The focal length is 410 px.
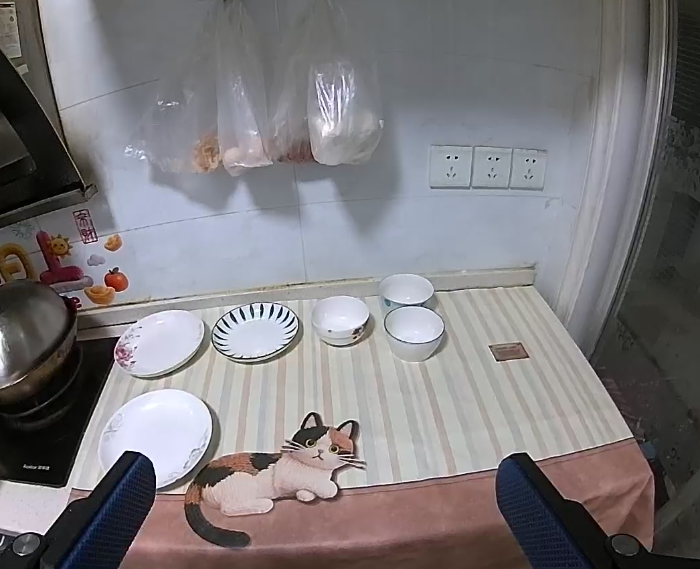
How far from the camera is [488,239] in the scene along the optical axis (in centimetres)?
88.6

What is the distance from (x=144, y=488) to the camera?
95 millimetres

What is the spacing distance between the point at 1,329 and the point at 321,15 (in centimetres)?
75.6

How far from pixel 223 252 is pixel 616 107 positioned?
0.84 metres

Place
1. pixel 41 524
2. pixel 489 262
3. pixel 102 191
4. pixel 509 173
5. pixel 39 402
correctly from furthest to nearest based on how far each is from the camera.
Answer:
pixel 489 262, pixel 509 173, pixel 102 191, pixel 39 402, pixel 41 524

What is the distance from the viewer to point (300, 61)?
1.921ft

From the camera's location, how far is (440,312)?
86.8 cm

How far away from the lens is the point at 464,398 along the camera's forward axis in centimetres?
66.6

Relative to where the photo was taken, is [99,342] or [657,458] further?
[99,342]

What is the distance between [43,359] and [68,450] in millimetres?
171

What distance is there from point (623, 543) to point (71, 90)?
89.1cm

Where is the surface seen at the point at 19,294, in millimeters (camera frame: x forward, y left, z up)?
(585, 608, 2)

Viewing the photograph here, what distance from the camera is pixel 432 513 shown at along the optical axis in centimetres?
49.3

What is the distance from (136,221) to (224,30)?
1.397 feet

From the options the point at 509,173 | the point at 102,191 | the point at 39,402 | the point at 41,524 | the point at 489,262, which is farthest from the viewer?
the point at 489,262

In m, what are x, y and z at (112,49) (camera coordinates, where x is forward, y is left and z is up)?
(0.563, 0.410, 0.441)

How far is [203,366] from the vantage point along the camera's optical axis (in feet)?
2.46

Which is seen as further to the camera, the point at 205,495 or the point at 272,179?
the point at 272,179

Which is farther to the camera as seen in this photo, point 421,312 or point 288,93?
point 421,312

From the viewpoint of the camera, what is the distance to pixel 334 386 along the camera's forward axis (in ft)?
2.30

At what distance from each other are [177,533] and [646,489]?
74.7 cm

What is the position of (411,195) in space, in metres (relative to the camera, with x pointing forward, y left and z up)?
(0.811, -0.124, 0.179)

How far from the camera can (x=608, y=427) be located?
22.91 inches
